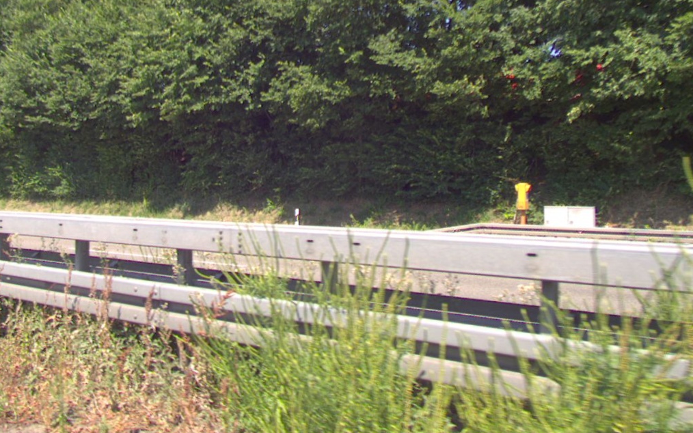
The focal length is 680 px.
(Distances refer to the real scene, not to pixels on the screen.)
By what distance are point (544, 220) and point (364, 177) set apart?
780 centimetres

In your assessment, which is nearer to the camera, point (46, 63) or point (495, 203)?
point (495, 203)

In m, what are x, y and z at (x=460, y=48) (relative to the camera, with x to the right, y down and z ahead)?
(3.85, -5.67, 24.23)

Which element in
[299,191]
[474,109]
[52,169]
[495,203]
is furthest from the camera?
[52,169]

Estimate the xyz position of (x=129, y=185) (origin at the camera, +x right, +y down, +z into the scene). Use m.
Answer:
(-12.69, -1.73, 38.52)

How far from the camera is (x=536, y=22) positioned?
78.9 ft

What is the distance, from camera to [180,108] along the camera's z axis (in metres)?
32.1

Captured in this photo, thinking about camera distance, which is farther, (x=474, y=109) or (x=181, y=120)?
(x=181, y=120)

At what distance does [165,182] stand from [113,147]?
401 centimetres

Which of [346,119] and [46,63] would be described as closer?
[346,119]

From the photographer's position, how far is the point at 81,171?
1579 inches

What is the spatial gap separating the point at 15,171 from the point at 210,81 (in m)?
21.2

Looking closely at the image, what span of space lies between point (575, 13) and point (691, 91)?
4084 mm

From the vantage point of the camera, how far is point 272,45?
29194 mm

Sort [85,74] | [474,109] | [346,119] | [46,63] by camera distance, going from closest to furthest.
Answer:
1. [474,109]
2. [346,119]
3. [85,74]
4. [46,63]

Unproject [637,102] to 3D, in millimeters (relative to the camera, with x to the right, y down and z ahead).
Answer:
(9547, -3752, 24477)

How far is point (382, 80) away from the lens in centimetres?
2572

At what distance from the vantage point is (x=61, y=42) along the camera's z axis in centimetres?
3658

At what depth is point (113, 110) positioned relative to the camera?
112ft

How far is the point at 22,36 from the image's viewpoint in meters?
41.1

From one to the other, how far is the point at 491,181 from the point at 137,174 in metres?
20.5

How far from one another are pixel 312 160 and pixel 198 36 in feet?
25.9

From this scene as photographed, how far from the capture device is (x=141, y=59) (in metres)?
32.7
